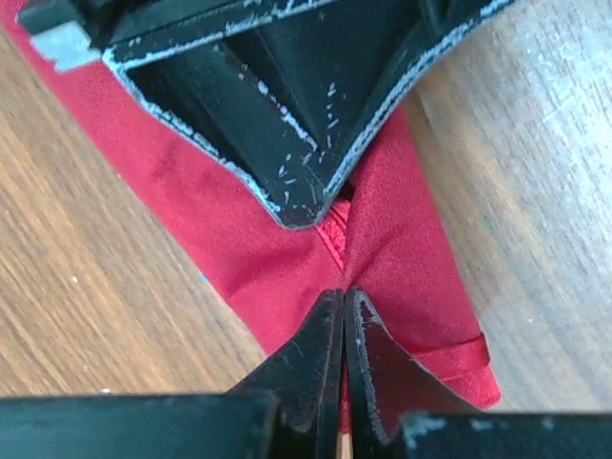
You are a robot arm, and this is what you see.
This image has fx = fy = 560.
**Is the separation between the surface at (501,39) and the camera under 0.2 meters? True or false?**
True

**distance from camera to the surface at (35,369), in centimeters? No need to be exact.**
It's 24 centimeters away.

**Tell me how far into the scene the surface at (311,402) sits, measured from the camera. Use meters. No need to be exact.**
That's 0.08 meters.

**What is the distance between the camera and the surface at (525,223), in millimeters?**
It's about 171 millimeters away.

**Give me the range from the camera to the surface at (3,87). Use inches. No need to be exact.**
The depth is 8 inches.

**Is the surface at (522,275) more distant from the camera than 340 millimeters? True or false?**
False

